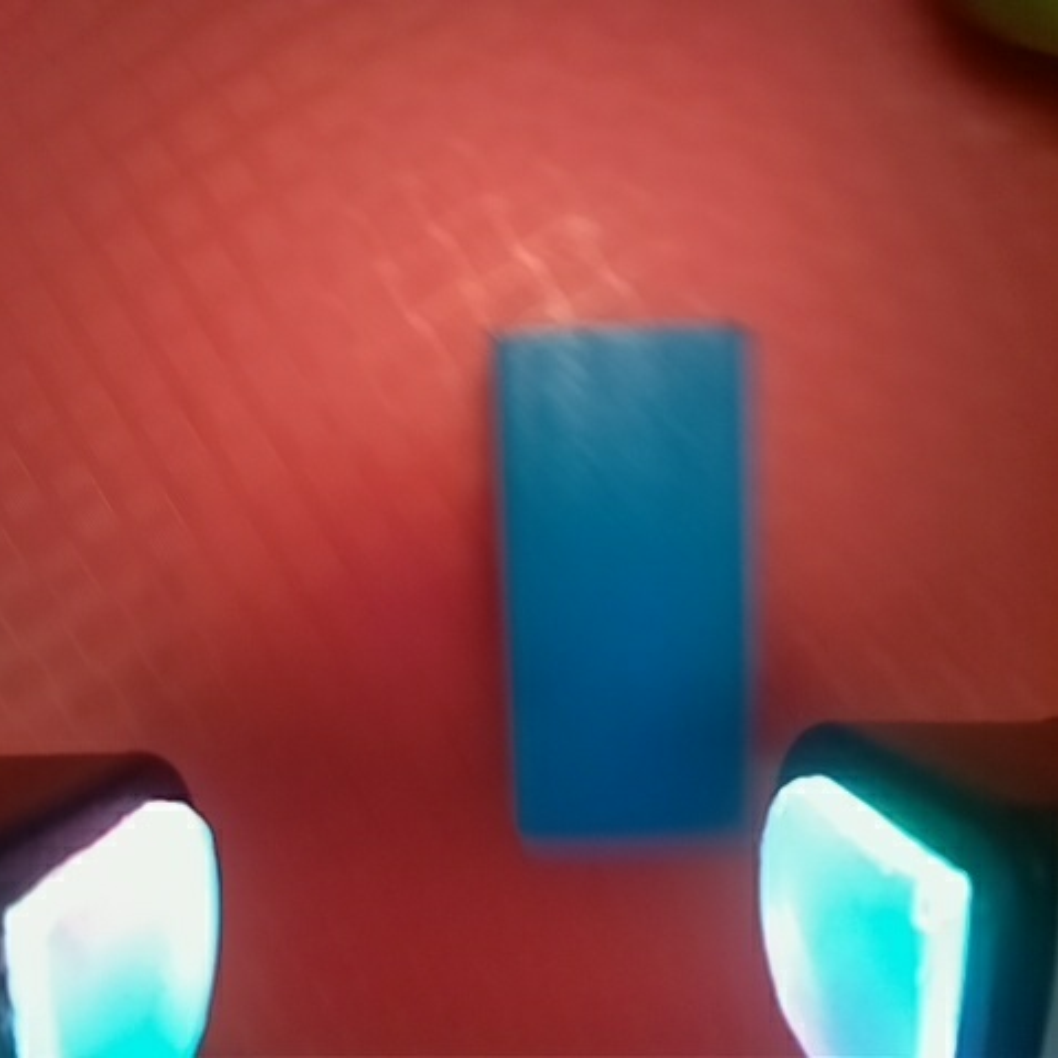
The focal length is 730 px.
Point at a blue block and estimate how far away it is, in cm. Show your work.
Position in the image: (622, 419)
Opposite edges: (620, 330), (627, 841)
Apparent size = √((627 − 620)² + (841 − 330)²) = 511 px
Actual size ≈ 6.6 cm
Distance from the camera = focal length × actual size ÷ apparent size = 730 × 6.6 ÷ 511 = 9.4 cm
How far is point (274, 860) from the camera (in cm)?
11.1
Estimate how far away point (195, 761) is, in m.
0.11
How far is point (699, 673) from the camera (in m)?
0.09
